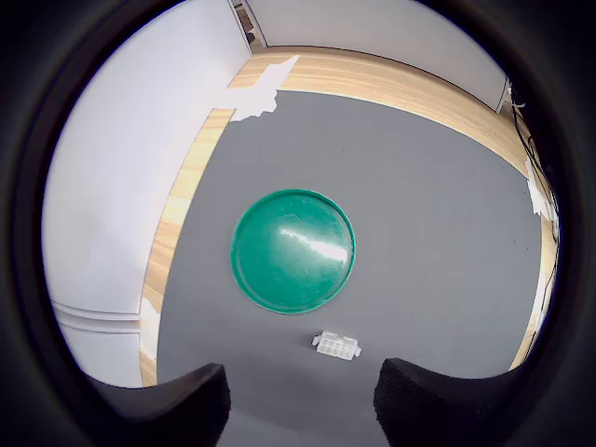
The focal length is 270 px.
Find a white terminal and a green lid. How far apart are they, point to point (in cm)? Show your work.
White terminal: pixel (336, 346), depth: about 14.3 cm
Green lid: pixel (291, 250), depth: about 18.1 cm
Gap in the image plane: about 6.2 cm
Depth gap = 18.1 - 14.3 = 3.8 cm
Straight-line distance = sqrt(gap in the image plane^2 + depth gap^2) = sqrt(6.2^2 + 3.8^2) = 7.3 cm
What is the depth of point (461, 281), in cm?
15.5
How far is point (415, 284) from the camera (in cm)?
16.3
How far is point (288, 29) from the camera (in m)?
0.212
